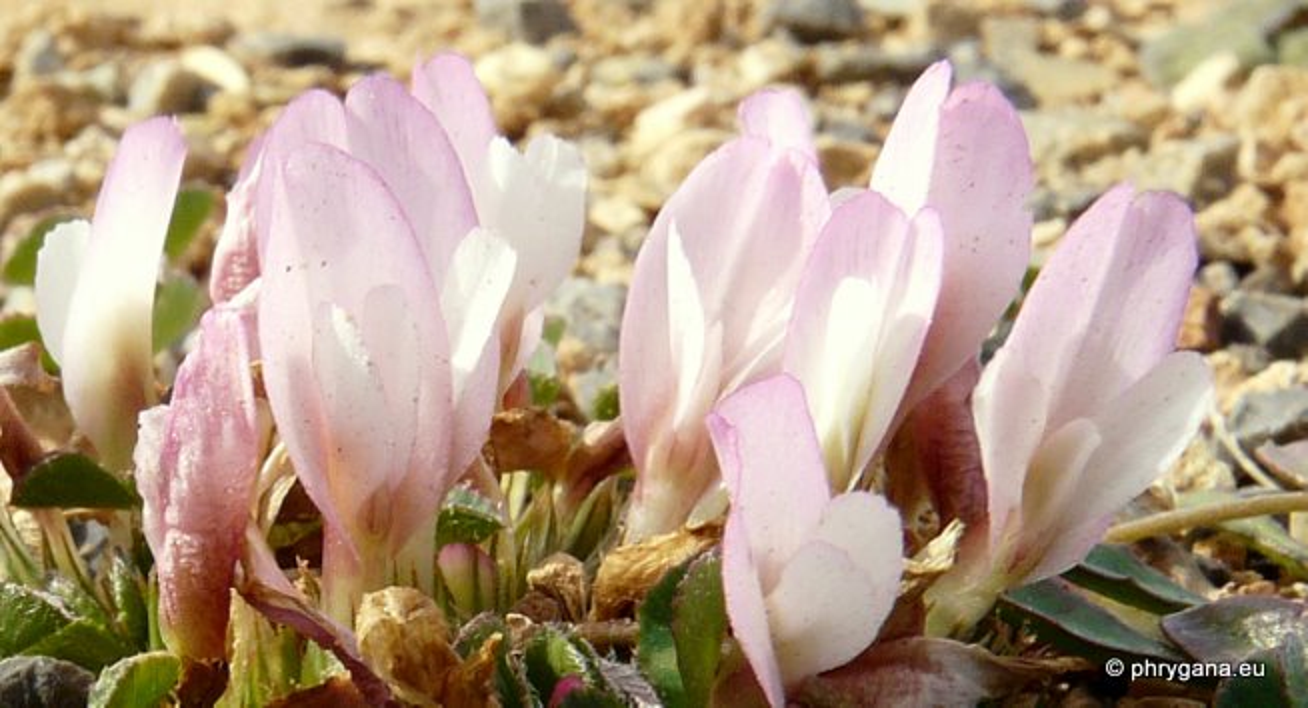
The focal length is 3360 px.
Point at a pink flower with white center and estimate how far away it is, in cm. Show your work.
Location: (359, 369)
Edge pixels: (323, 145), (399, 581)
Span in the image = √((399 - 323)² + (581 - 145)²) = 443 px
True span ≈ 1.2 cm
Distance from the camera = focal length × true span / span in the image = 3360 × 1.2 / 443 = 9.1 cm
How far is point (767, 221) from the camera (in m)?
0.098
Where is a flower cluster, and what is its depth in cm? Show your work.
Location: (893, 371)
Edge pixels: (635, 455), (1193, 263)
Span in the image = √((1193 - 635)² + (455 - 263)²) = 590 px
True span ≈ 1.7 cm
Distance from the camera = focal length × true span / span in the image = 3360 × 1.7 / 590 = 9.7 cm
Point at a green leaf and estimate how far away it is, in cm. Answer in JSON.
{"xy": [1079, 623], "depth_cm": 10.3}
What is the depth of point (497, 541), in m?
0.103
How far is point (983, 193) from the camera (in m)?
0.095
